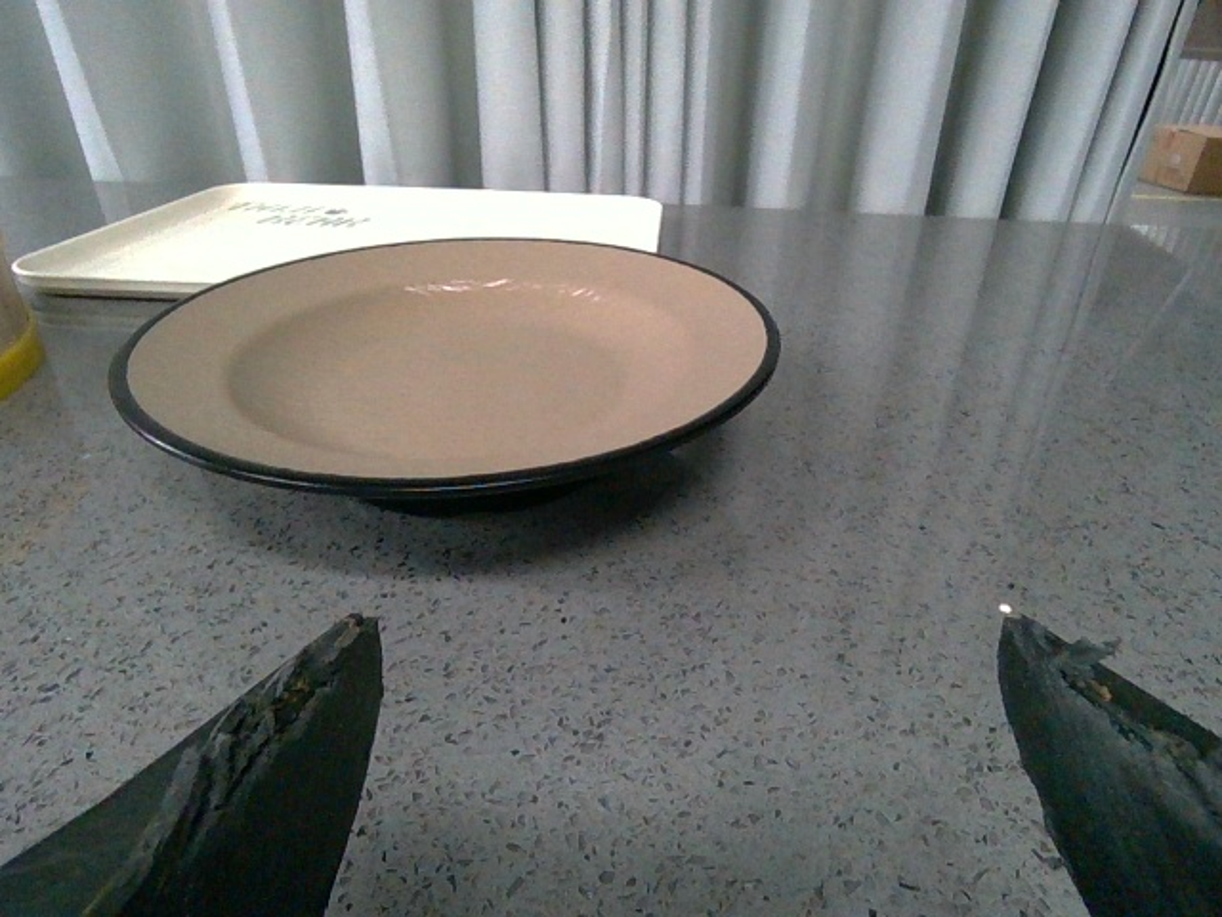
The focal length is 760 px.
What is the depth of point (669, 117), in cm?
65.0
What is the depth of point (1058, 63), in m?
0.609
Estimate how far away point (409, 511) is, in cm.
25.0
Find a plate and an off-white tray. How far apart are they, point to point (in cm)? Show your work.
Plate: pixel (468, 367), depth ≈ 30.7 cm
Off-white tray: pixel (231, 230), depth ≈ 57.9 cm
Offset in the image plane ≈ 27.4 cm
Depth offset = 57.9 - 30.7 = 27.2 cm
Total distance = √(offset in the image plane² + depth offset²) = √(27.4² + 27.2²) = 38.6 cm
